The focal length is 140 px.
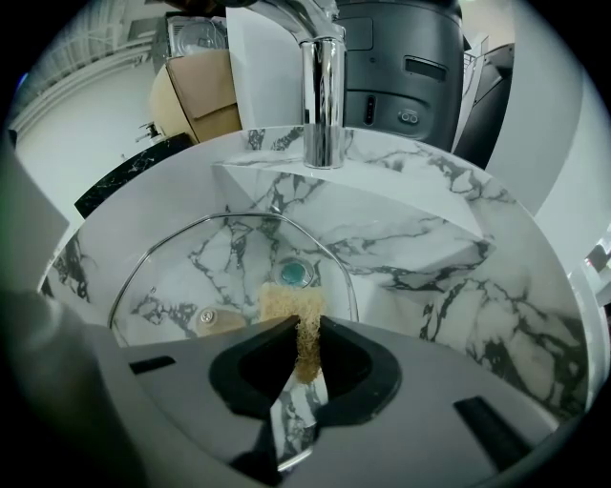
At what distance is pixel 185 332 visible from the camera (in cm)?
14.3

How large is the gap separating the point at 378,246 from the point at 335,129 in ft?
0.426

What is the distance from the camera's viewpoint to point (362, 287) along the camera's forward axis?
18.9 centimetres

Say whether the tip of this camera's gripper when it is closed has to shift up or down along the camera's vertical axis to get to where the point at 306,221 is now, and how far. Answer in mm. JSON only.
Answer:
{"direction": "up", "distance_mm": 83}

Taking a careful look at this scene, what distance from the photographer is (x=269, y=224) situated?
0.237m

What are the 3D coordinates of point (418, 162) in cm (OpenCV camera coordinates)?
(12.8, -9.6, 12.9)

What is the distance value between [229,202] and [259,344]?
27.4 cm

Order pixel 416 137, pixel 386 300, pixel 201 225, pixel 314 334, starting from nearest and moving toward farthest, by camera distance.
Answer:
1. pixel 314 334
2. pixel 386 300
3. pixel 201 225
4. pixel 416 137

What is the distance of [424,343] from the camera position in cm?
5.3

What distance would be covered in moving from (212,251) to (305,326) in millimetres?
232

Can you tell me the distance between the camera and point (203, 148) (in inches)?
7.25

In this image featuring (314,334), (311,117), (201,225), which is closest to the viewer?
(314,334)

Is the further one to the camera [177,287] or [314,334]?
[177,287]

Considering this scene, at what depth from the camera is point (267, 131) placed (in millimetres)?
199

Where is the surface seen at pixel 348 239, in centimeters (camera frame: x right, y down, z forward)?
(4.8, -0.7, 16.3)

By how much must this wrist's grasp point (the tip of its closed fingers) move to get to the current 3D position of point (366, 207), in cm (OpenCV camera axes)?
(6.1, -8.8, 1.9)

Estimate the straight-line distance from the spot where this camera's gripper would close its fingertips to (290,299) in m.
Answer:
0.012

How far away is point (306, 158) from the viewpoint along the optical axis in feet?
0.499

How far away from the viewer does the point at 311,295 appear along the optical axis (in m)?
0.107

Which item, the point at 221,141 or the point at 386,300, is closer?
the point at 386,300

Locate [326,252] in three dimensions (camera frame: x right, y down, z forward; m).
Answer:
(0.026, 0.010, 0.203)

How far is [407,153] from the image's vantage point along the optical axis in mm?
131

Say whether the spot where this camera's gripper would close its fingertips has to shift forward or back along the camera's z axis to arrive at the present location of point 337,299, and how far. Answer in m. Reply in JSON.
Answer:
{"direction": "forward", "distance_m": 0.074}

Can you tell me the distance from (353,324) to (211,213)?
0.300m

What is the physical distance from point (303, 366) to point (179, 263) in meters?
0.273

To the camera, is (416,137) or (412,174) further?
(416,137)

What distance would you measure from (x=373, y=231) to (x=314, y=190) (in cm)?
7.3
